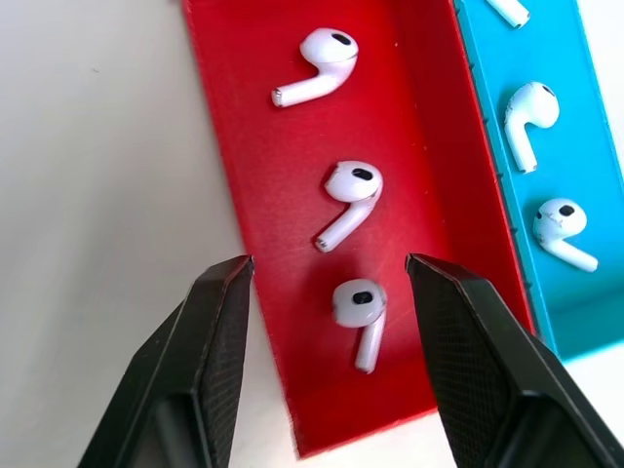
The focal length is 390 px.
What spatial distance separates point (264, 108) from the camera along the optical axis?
15.2 cm

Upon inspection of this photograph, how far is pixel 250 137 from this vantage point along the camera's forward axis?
151 mm

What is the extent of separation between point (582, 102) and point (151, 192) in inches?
7.77

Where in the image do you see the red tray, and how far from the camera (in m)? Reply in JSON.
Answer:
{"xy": [229, 128], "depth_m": 0.150}

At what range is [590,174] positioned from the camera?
0.586 feet

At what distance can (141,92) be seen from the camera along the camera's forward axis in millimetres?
146

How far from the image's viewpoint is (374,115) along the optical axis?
0.526 ft

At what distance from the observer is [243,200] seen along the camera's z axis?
15.0cm

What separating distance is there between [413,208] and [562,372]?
107mm

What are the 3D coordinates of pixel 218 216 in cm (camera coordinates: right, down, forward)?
(-3.4, -0.6, 14.9)

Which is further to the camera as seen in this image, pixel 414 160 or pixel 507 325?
pixel 414 160

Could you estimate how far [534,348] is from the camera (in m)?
0.061

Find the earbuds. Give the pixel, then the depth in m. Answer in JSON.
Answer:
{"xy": [358, 310], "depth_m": 0.142}

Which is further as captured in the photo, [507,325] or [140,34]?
[140,34]

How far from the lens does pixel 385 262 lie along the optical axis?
0.158 metres

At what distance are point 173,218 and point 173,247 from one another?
0.011m

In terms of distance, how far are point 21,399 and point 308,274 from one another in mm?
112

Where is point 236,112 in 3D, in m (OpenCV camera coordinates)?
(-0.028, -0.047, 0.150)
